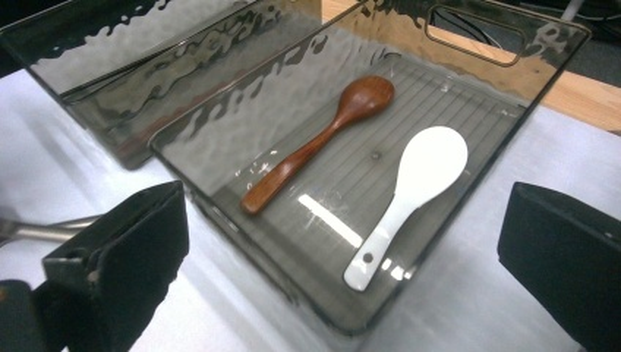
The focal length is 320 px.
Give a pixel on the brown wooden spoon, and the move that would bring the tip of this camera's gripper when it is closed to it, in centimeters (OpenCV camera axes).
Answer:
(322,140), offset (0.2, -3.5, 14.8)

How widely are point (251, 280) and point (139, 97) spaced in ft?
0.519

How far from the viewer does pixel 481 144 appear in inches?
10.09

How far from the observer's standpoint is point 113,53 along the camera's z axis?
0.345 m

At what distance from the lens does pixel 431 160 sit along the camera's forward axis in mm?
228

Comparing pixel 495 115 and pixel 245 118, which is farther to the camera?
pixel 495 115

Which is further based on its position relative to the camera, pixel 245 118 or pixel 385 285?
pixel 245 118

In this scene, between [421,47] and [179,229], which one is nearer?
[179,229]

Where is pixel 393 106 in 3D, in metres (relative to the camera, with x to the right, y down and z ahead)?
(0.076, -0.063, 0.290)

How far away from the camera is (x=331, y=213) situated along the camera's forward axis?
0.754 feet

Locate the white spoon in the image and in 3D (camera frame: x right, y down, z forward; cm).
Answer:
(409, 200), at (6.7, 1.7, 21.3)

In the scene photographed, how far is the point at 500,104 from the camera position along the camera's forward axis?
0.921 ft

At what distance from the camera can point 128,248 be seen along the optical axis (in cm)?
6.2

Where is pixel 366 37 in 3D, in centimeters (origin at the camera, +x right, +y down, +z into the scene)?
(5.3, -12.7, 29.3)

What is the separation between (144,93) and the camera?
23.8 centimetres

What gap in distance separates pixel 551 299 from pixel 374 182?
0.173 metres

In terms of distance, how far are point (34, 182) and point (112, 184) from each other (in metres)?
0.070

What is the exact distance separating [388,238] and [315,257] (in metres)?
0.050

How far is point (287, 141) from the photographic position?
27.4 centimetres
